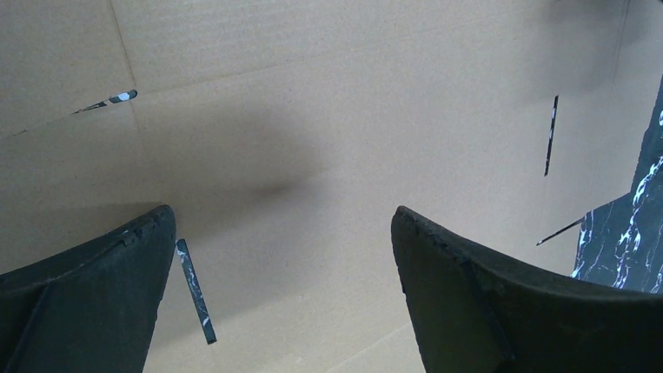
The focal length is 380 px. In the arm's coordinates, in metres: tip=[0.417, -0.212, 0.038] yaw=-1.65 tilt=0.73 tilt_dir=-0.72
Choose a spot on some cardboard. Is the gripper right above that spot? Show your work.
Cardboard: pixel (27, 57)
Going straight down, the gripper lands at: (262, 197)
Offset right in the image ≈ -0.077 m
Offset up in the image ≈ 0.060 m
Image right, in the arm's axes = (cos(yaw), sin(yaw)) = (cos(-1.65), sin(-1.65)) = (-0.079, -0.997)
Image up, in the arm's axes = (-sin(yaw), cos(yaw)) = (0.997, -0.079)
Move = offset right · image right + offset up · image up = -0.077 · (-0.079, -0.997) + 0.060 · (0.997, -0.079) = (0.066, 0.072) m
Goal = tip + move = (0.417, -0.212) + (0.066, 0.072) = (0.483, -0.140) m
Length of the move = √(0.066² + 0.072²) = 0.098 m
Lined up (within 0.02 m)? 0.098 ≥ 0.02, so no
